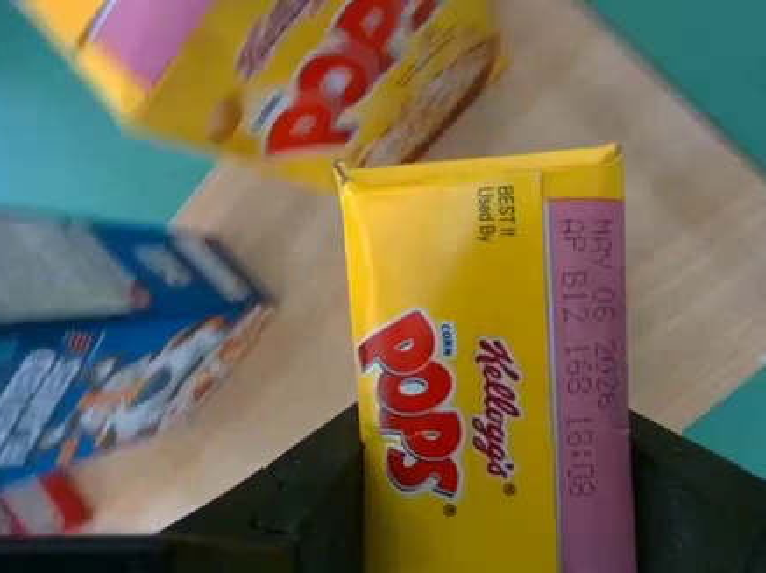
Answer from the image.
<question>With the camera turning leftward, would whatever is at the centre of the current view leave the shot earlier or later than the blue box at (62, 330)?</question>
<answer>earlier</answer>
<question>Is a small leftward camera yaw a good way to centre the blue box at (62, 330)?</question>
<answer>yes</answer>
